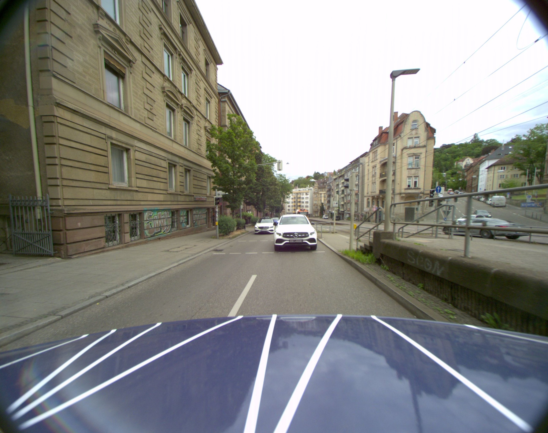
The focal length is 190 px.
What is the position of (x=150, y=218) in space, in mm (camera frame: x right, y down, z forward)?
(-6670, -20, 10263)

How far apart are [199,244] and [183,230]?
3529mm

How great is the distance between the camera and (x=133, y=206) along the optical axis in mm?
9266

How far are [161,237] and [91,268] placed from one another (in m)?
5.19

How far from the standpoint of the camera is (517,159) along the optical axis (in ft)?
200

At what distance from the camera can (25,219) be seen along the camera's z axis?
20.9 feet

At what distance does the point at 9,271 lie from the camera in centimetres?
555

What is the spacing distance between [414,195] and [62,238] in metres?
44.2

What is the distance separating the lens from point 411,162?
34.7 m

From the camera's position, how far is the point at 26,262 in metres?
6.29

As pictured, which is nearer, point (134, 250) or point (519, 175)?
point (134, 250)

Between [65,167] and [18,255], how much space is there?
342 cm

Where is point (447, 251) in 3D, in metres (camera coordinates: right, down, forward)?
(3.60, 0.68, 4.03)

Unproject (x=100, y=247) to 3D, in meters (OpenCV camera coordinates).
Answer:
(-6.90, 1.12, 7.59)

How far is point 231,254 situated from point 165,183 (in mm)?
6606

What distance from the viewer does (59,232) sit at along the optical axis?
248 inches

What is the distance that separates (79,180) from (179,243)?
5489 mm

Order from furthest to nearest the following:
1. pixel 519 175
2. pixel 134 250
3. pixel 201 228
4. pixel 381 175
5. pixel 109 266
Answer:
pixel 519 175 → pixel 381 175 → pixel 201 228 → pixel 134 250 → pixel 109 266

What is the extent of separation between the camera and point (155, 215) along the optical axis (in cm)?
1068

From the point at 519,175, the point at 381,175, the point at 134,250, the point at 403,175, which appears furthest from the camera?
the point at 519,175

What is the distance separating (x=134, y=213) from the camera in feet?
30.2

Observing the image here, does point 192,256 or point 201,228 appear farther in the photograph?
point 201,228
